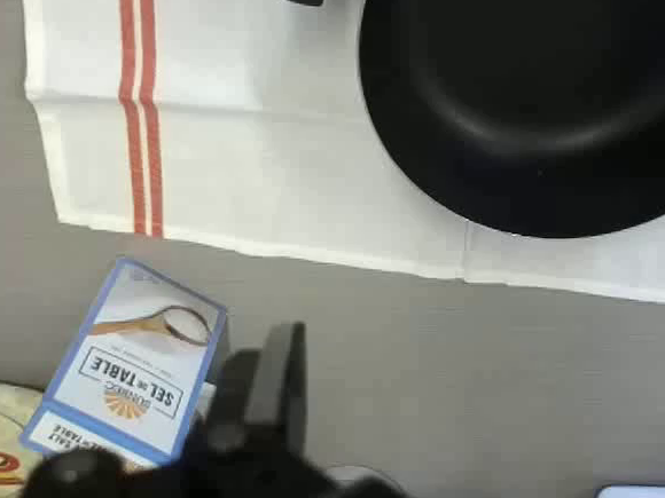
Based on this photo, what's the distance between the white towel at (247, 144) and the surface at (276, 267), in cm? 11.3 centimetres
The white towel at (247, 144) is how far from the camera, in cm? 64.4 centimetres
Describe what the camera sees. The camera looks down at a grey surface with a white cloth with red stripes spread across the top and a round black pan resting on it. A blue and white box of table salt is at the lower left, next to the blurry dark gripper. Parts of a few other items are cut off along the bottom and left edges.
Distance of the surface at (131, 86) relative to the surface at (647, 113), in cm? 37.3 centimetres
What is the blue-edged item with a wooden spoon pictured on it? It is a box of table salt, labelled "Sel de table".
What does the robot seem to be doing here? The gripper is close to the salt box and may be about to pick it up or have just put it down, but one still photo doesn't make the task certain.
